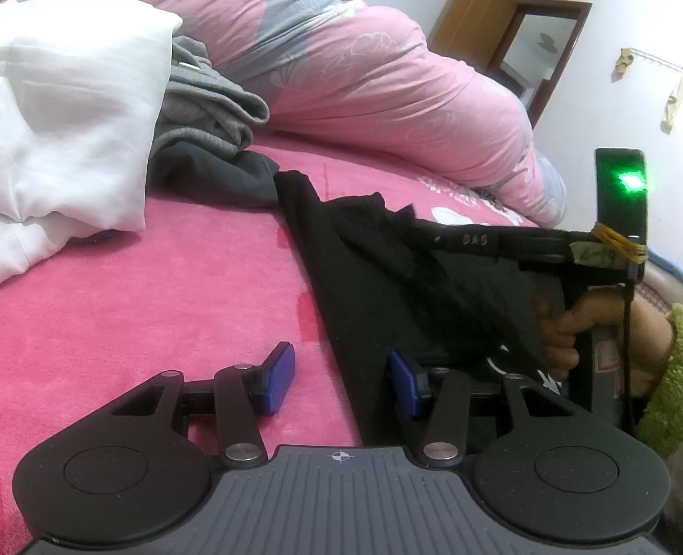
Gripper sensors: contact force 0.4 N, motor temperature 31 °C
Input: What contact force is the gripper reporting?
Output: 0.4 N
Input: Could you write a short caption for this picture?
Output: A gripper faces a black garment on a pink bed while a hand holds another device with a glowing green light.
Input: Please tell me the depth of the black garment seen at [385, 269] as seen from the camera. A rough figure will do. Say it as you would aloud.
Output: two hundred twenty millimetres
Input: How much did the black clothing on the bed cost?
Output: Can't tell from the photo
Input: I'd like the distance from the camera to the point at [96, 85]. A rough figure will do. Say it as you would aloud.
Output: one hundred fourteen millimetres
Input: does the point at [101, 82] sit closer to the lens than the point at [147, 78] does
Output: yes
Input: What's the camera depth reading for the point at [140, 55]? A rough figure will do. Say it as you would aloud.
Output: one hundred twenty-seven millimetres
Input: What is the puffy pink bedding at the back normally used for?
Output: Keeping warm in bed
